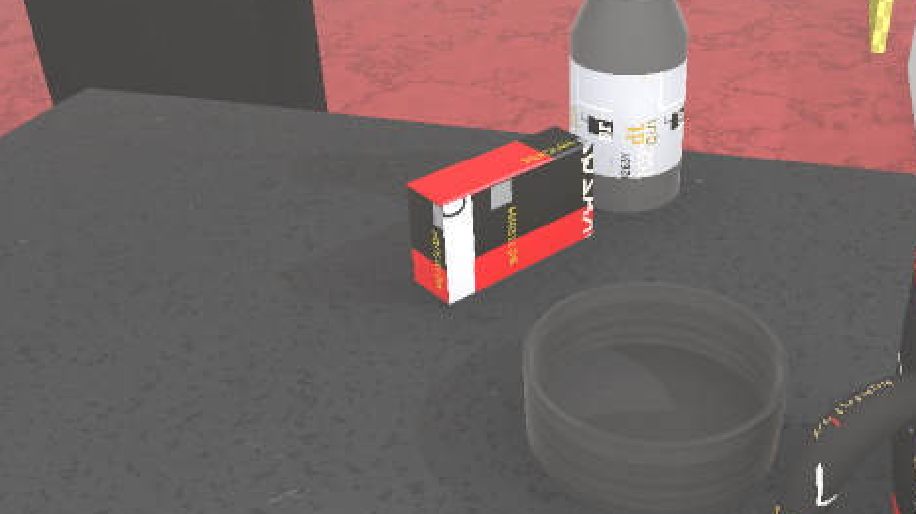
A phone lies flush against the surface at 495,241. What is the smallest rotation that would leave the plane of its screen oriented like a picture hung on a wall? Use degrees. 0 deg.
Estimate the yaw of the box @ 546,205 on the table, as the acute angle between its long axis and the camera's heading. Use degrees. 54 deg.
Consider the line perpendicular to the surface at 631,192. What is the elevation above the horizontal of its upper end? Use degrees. 0 deg.
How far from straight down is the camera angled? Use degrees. 58 deg.
